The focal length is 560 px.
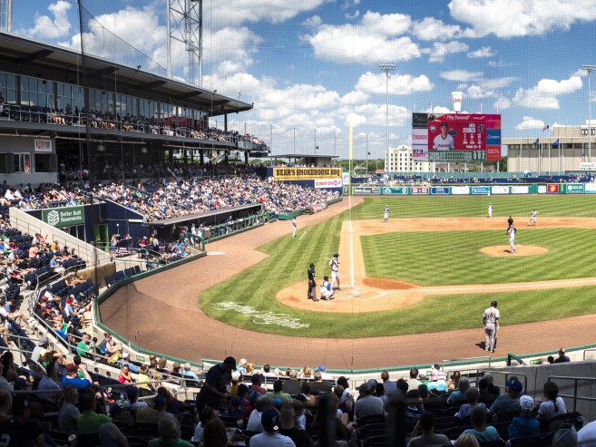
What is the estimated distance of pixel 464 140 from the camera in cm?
5138

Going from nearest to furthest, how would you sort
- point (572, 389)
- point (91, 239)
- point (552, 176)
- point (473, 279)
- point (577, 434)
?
point (577, 434) → point (572, 389) → point (473, 279) → point (91, 239) → point (552, 176)

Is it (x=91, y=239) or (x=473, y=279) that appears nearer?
(x=473, y=279)

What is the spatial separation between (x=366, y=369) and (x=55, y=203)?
17.0 metres

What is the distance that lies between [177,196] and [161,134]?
3743 mm

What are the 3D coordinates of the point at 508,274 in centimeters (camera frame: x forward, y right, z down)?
(2207, 840, 203)

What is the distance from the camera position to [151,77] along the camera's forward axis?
15068 mm

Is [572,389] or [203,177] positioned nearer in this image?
[572,389]

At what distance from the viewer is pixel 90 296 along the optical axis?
57.3ft

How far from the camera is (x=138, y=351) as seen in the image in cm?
1294

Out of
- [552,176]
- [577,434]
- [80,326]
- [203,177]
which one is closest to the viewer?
[577,434]

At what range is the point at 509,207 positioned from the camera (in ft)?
168

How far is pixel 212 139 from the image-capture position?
38848 mm

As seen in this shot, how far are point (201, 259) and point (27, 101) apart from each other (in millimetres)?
11697

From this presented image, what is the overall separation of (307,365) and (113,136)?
22.5 feet

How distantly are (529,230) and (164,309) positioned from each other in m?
25.5

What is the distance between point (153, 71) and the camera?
12003 millimetres

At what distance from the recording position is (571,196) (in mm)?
61637

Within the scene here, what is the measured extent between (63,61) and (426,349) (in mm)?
23768

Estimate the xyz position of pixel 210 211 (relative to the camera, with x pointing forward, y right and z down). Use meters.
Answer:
(32.86, -5.17, -0.69)

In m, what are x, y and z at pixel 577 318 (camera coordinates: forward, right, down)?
(16.19, 8.20, 2.80)

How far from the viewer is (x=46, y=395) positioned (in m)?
6.51
